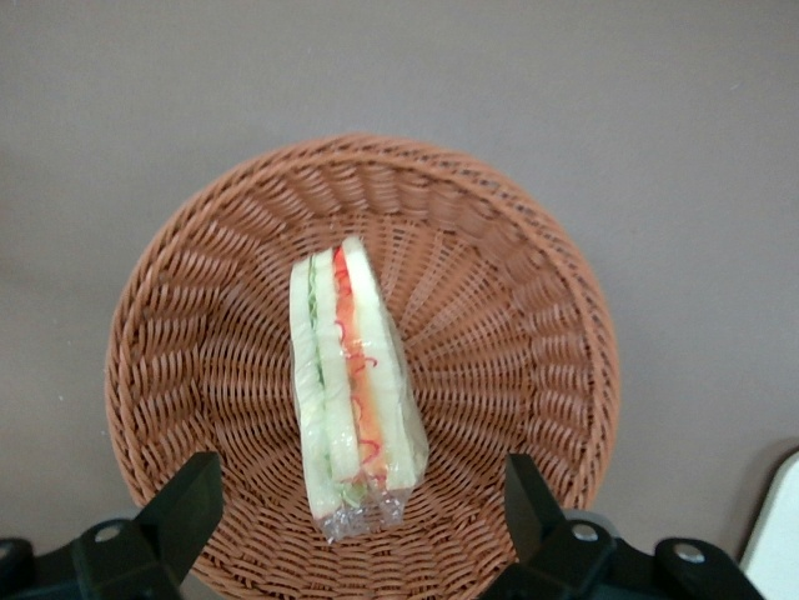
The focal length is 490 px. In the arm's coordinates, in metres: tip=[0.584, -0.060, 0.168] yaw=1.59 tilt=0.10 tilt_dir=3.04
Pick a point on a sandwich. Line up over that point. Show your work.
Sandwich: at (351, 389)
Where the gripper would land: (373, 416)
Error right in the picture ≈ -0.011 m
Error up in the picture ≈ 0.010 m
Picture right, in the arm's axes = (cos(yaw), sin(yaw)) = (cos(1.59), sin(1.59)) = (-0.019, 1.000)
Picture up, in the arm's axes = (-sin(yaw), cos(yaw)) = (-1.000, -0.019)
Move = error right × picture right + error up × picture up = -0.011 × (-0.019, 1.000) + 0.010 × (-1.000, -0.019) = (-0.010, -0.011) m
Goal = tip + move = (0.584, -0.060) + (-0.010, -0.011) = (0.574, -0.071) m
Distance to move = √((-0.010)² + (-0.011)²) = 0.015 m
Lined up already (within 0.02 m)? 0.015 < 0.02, so yes
